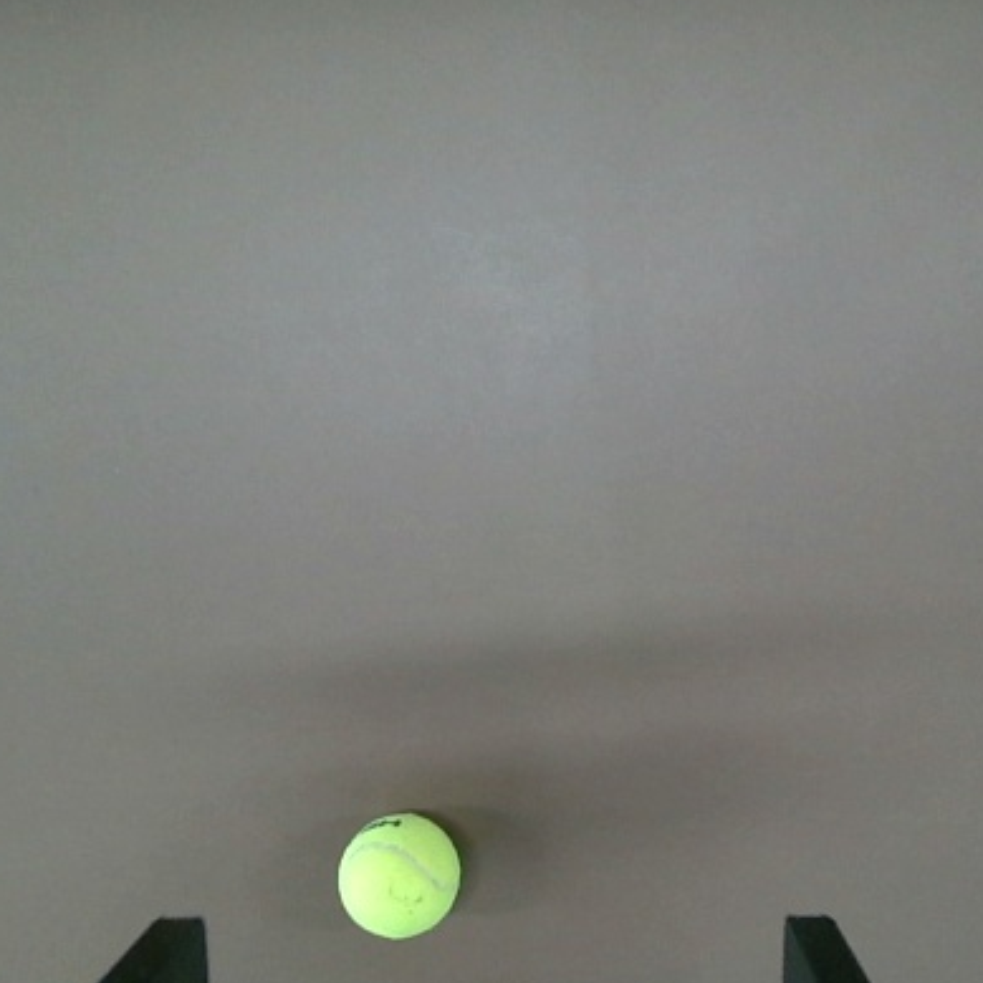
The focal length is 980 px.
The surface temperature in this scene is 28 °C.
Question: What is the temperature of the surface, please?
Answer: It is 28 °C.

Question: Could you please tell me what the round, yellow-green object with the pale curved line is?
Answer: It is a tennis ball.

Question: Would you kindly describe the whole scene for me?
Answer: A yellow-green tennis ball rests on a plain grey surface, towards the bottom of the view and left of centre. Two dark gripper fingertips show at the bottom edge, one on each side. The rest of the surface is empty, with some soft shadows.

Question: Robot, how far forward along the approach axis is the ball at column 395, row 875 from your fingertips in m? Answer in JSON.
Answer: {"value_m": 0.384}

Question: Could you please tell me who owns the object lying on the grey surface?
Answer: Sorry, I can't tell from the photo.

